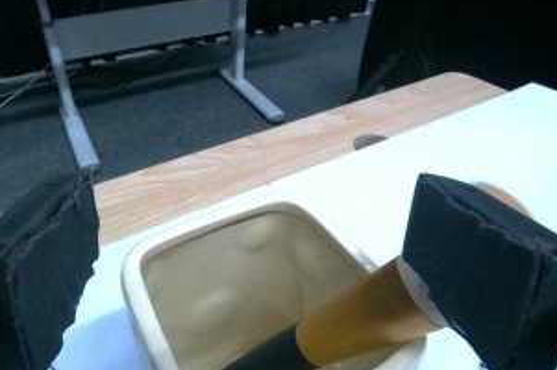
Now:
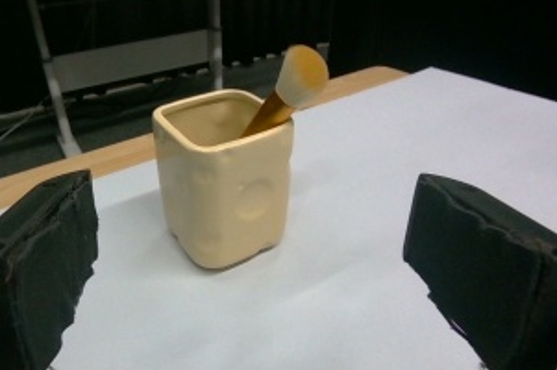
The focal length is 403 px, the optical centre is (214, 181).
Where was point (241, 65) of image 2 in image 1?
[265, 34]
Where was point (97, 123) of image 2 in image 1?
[104, 93]
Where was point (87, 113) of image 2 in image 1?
[94, 82]
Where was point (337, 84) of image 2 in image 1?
[403, 98]
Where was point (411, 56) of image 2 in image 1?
[469, 41]
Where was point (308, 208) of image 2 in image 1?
hidden
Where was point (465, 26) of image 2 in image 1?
[547, 11]
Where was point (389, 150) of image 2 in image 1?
hidden
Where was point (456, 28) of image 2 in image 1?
[534, 12]
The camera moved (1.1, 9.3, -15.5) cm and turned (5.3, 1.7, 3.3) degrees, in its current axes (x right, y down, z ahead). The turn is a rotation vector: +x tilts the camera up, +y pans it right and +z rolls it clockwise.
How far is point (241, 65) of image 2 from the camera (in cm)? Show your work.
Same point in image 1: (265, 34)
Lens distortion: small
Without the rotation = (265, 34) rotated by (-5.3, -1.7, -3.3) degrees = (244, 73)
Parallax in y = 73 - 65 = 8 px, too small to triangulate
Depth ≈ 252.8 cm
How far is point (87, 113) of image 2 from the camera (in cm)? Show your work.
Same point in image 1: (94, 82)
Lens distortion: small
Without the rotation = (94, 82) rotated by (-5.3, -1.7, -3.3) degrees = (79, 127)
Parallax in y = 127 - 113 = 14 px
Pixels from centre = 127 - 181 = -54 px
Depth = (focal length × move down - pixels from centre × move ahead) / parallax = (403 × 9.3 - (-54) × (-15.5)) / 14 = (3747.9 - 837) / 14 = 2910.9 / 14 = 207.9 cm
